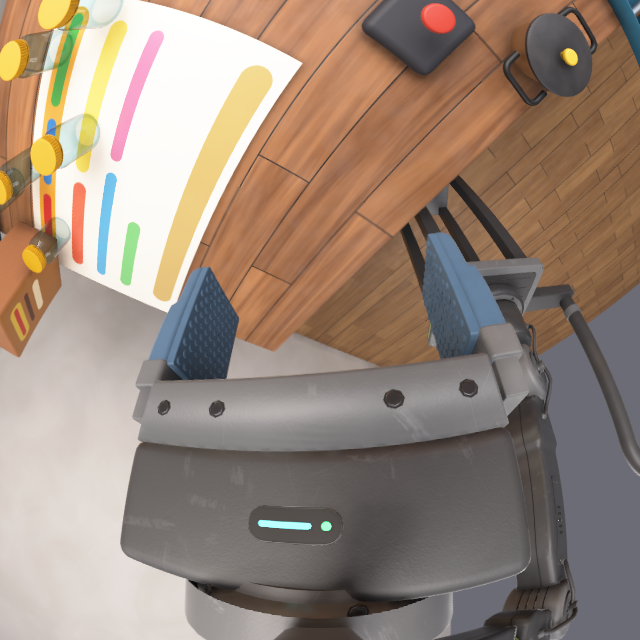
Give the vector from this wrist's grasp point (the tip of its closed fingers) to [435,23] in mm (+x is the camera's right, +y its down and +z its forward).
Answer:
(118, -285, 35)

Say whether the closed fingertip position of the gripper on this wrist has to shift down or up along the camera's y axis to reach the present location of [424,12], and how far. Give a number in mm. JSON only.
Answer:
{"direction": "up", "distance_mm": 293}

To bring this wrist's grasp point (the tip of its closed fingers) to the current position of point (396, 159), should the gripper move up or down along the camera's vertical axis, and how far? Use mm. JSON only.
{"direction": "up", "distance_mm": 221}

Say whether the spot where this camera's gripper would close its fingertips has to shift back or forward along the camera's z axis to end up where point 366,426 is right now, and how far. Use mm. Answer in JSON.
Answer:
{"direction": "back", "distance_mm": 72}

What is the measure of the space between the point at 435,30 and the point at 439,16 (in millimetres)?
19

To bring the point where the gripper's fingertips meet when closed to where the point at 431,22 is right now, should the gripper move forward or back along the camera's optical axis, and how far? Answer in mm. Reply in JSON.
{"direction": "forward", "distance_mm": 35}

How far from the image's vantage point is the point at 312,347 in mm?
2013

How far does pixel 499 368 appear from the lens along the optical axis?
0.067 metres

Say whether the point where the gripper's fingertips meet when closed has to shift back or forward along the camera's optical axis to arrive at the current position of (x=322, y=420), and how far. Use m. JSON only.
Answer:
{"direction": "back", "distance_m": 0.069}

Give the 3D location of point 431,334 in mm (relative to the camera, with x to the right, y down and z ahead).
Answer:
(200, 26, 493)

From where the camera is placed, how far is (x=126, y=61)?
0.222 metres

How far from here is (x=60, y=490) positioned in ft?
2.266

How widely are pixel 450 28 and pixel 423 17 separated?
0.031 meters

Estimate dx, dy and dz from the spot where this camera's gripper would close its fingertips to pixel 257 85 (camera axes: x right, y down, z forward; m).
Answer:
(-0.083, -0.291, 0.157)

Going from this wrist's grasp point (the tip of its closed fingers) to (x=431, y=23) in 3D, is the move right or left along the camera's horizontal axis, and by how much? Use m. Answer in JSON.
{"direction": "right", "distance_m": 0.113}

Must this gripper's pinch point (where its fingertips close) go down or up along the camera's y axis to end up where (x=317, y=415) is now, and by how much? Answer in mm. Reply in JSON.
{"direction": "down", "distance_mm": 40}

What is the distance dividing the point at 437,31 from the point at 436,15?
20mm

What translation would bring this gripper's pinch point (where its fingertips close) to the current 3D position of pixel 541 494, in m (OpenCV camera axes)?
(0.239, 0.206, 0.076)

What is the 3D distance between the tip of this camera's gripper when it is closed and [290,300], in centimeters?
49.0

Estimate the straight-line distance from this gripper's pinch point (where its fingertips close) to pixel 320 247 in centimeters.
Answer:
39.4
